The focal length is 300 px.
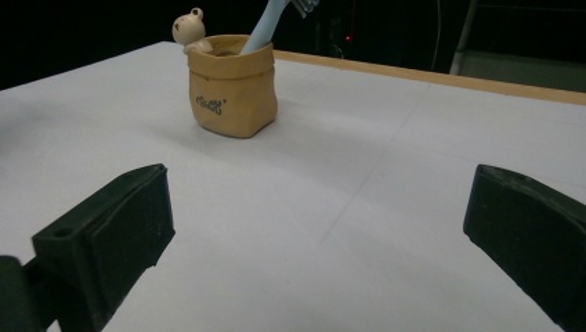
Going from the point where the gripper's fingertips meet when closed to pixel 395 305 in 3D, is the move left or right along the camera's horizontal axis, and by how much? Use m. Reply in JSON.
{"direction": "right", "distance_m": 0.043}

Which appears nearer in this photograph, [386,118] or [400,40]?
[386,118]

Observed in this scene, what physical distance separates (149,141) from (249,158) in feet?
0.338

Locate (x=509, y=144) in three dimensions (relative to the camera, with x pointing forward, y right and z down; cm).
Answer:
(25.1, 18.6, -1.8)

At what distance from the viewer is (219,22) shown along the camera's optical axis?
4.446ft

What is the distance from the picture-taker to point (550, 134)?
26.0 cm

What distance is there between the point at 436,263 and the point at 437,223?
0.031 metres

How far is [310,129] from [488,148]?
0.153 metres

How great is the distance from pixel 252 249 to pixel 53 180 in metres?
0.184

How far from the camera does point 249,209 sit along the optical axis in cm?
20.2

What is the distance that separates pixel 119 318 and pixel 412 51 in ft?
5.648

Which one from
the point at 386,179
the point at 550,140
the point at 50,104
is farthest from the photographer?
the point at 50,104

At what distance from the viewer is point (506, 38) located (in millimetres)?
1312

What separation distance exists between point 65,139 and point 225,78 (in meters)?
0.181

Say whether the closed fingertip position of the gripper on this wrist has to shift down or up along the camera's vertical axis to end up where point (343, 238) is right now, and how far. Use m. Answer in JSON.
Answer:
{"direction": "down", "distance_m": 0.040}

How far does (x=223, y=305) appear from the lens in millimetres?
148

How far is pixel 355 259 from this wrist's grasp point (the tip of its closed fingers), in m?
0.080

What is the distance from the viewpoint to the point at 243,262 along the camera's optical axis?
168mm

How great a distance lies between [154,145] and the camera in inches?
10.83

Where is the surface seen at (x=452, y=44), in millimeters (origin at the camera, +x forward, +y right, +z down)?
(1413, 778, -579)

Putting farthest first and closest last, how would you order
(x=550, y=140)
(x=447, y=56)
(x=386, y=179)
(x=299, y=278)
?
(x=447, y=56)
(x=550, y=140)
(x=386, y=179)
(x=299, y=278)

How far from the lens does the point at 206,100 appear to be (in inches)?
10.48

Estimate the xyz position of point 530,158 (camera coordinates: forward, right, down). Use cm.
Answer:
(23.4, 19.1, -0.6)

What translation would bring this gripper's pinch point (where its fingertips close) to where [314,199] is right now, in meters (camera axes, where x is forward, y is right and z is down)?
(0.097, 0.008, 0.020)

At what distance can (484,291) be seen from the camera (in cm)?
14.8

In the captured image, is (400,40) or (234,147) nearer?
(234,147)

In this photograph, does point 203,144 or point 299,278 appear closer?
point 299,278
